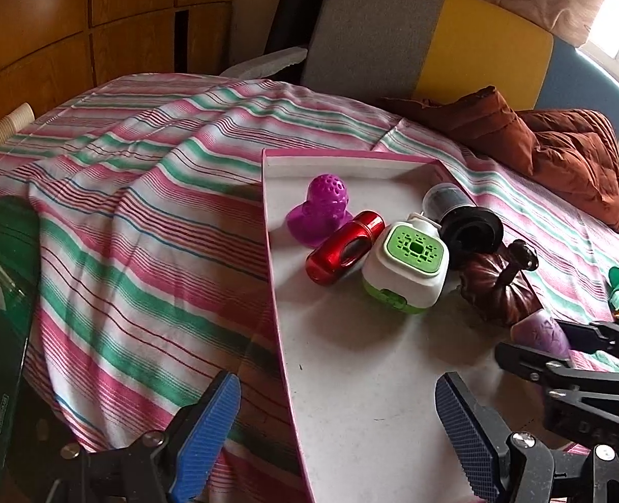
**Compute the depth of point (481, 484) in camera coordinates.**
About 2.3 in

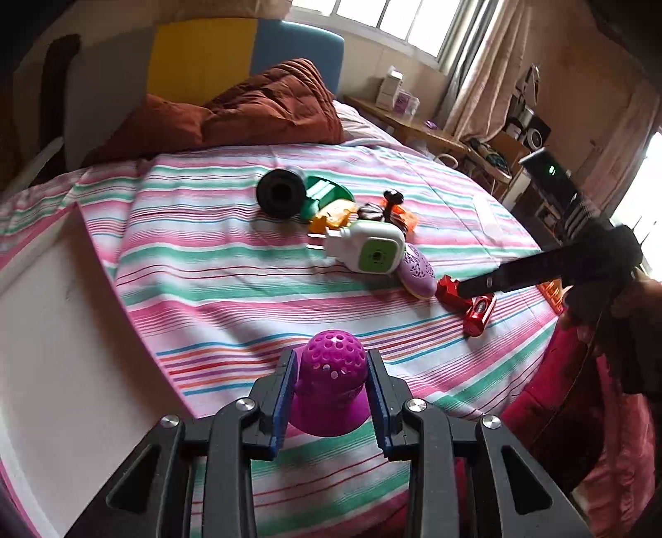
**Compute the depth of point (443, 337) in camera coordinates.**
About 9.0 in

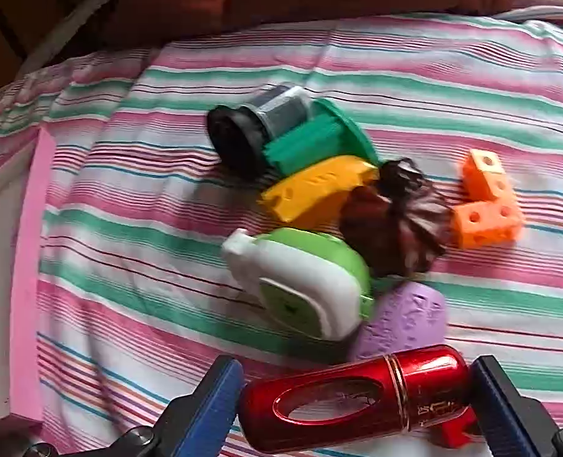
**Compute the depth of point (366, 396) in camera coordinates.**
About 3.6 in

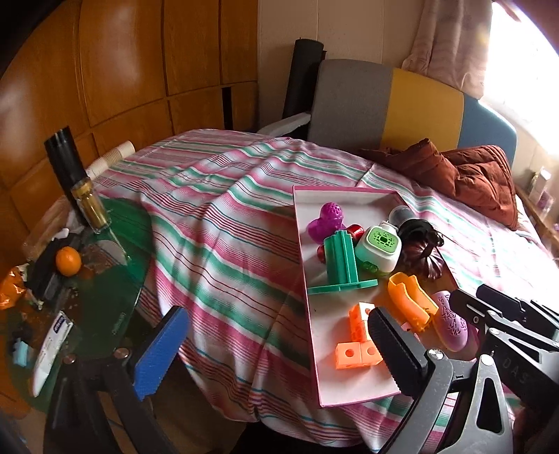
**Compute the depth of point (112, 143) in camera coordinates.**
About 22.3 in

